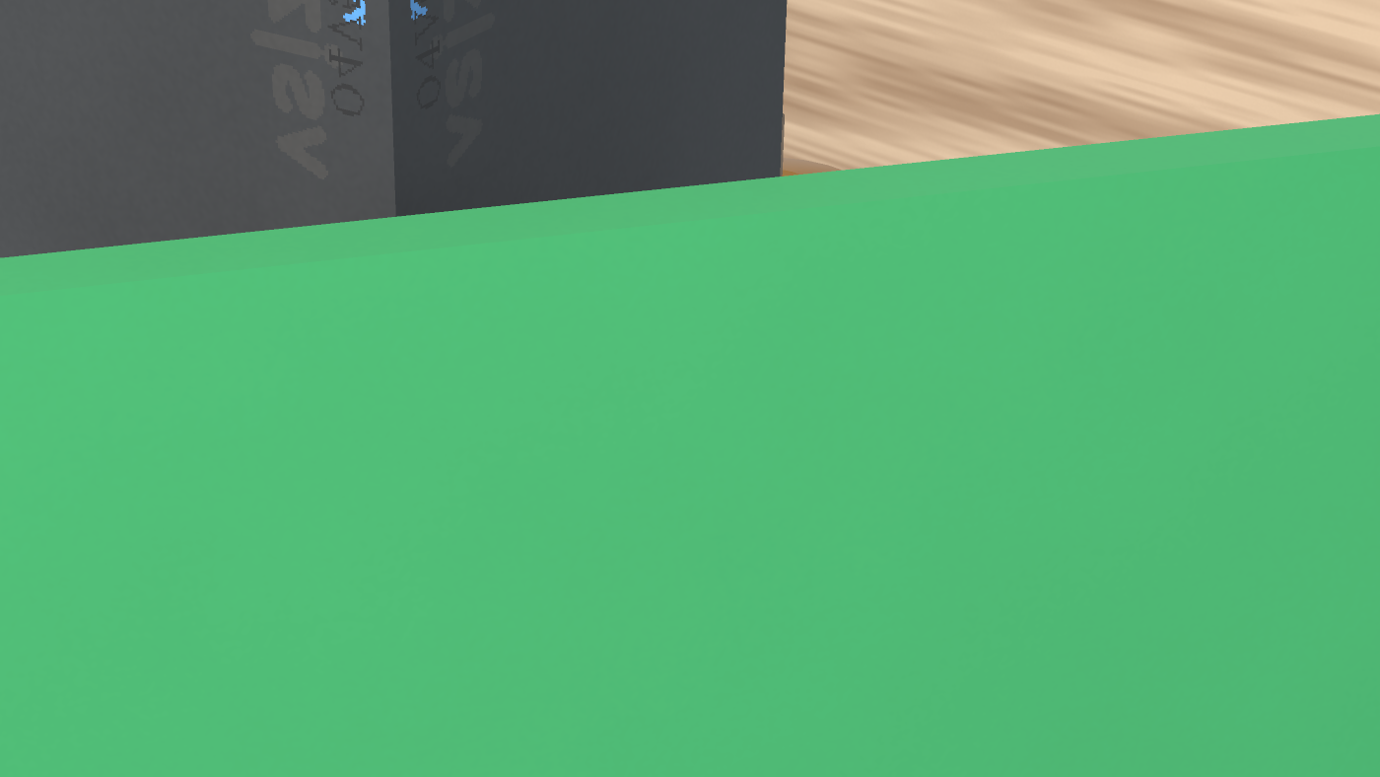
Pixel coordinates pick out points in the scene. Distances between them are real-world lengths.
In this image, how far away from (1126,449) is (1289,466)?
1.8 centimetres

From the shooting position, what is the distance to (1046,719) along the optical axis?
0.800ft

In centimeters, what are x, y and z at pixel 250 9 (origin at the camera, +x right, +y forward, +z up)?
(-3.7, 21.5, 3.2)

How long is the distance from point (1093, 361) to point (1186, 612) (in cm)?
3.1

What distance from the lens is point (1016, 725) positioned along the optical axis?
243 mm

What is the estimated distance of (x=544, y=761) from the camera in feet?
0.747

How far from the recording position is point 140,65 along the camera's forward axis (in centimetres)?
22.4

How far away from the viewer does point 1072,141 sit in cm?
75.2

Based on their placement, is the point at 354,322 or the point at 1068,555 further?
the point at 1068,555

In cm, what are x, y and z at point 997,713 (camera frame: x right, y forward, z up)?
(2.9, 24.1, -3.1)

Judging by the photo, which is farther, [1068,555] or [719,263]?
[1068,555]

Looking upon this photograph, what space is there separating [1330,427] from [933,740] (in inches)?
1.85

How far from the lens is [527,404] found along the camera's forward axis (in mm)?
211

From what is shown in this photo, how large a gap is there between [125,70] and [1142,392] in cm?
9.4

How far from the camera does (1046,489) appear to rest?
0.760 feet

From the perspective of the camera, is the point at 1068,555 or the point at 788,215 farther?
the point at 1068,555

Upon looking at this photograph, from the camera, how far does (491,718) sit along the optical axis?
0.734 ft

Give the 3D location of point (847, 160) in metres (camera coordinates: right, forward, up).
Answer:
(0.050, 0.815, 0.072)

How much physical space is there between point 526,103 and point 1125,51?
1.717 feet

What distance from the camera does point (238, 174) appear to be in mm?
223
